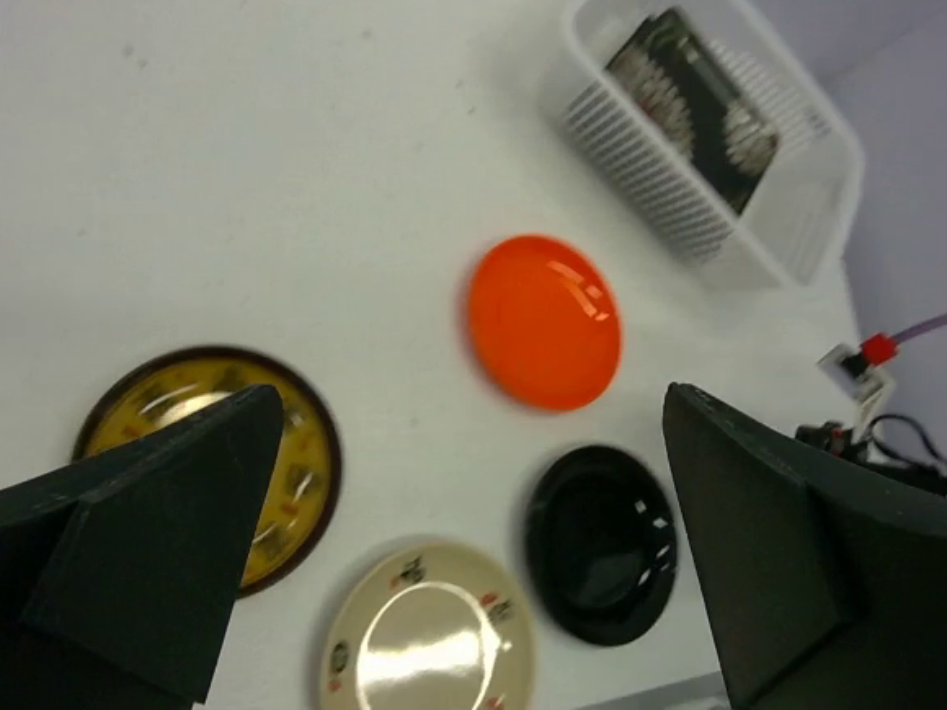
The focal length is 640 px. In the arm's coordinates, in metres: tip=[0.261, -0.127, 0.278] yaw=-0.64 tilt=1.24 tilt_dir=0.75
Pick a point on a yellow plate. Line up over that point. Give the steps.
Yellow plate: at (182, 382)
Where the gripper would land: (264, 480)
Gap right in the picture ≈ -0.054 m
Gap up in the picture ≈ 0.054 m
Picture right, in the arm's axes = (cos(yaw), sin(yaw)) = (cos(-0.64), sin(-0.64)) = (0.802, -0.597)
Picture up, in the arm's axes = (-sin(yaw), cos(yaw)) = (0.597, 0.802)
Move = gap right × picture right + gap up × picture up = -0.054 × (0.802, -0.597) + 0.054 × (0.597, 0.802) = (-0.011, 0.076) m
Target = tip + move = (0.261, -0.127) + (-0.011, 0.076) = (0.250, -0.051) m
Length of the move = √((-0.011)² + 0.076²) = 0.077 m
Lined up before moving (within 0.02 m)? 0.077 ≥ 0.02, so no
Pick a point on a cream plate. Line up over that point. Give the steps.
Cream plate: at (431, 635)
Where the gripper would land: (264, 480)
Gap right in the picture ≈ 0.115 m
Gap up in the picture ≈ -0.095 m
Picture right, in the arm's axes = (cos(yaw), sin(yaw)) = (cos(-0.64), sin(-0.64)) = (0.802, -0.597)
Picture up, in the arm's axes = (-sin(yaw), cos(yaw)) = (0.597, 0.802)
Move = gap right × picture right + gap up × picture up = 0.115 × (0.802, -0.597) + (-0.095) × (0.597, 0.802) = (0.036, -0.145) m
Target = tip + move = (0.261, -0.127) + (0.036, -0.145) = (0.297, -0.272) m
Length of the move = √(0.036² + (-0.145)²) = 0.149 m
Lined up before moving (within 0.02 m)? 0.149 ≥ 0.02, so no
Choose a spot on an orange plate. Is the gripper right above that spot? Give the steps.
Orange plate: at (544, 317)
Where the gripper would land: (264, 480)
Gap right in the picture ≈ 0.208 m
Gap up in the picture ≈ 0.140 m
Picture right, in the arm's axes = (cos(yaw), sin(yaw)) = (cos(-0.64), sin(-0.64)) = (0.802, -0.597)
Picture up, in the arm's axes = (-sin(yaw), cos(yaw)) = (0.597, 0.802)
Move = gap right × picture right + gap up × picture up = 0.208 × (0.802, -0.597) + 0.140 × (0.597, 0.802) = (0.250, -0.012) m
Target = tip + move = (0.261, -0.127) + (0.250, -0.012) = (0.511, -0.139) m
Length of the move = √(0.250² + (-0.012)²) = 0.250 m
Lined up (within 0.02 m)? 0.250 ≥ 0.02, so no
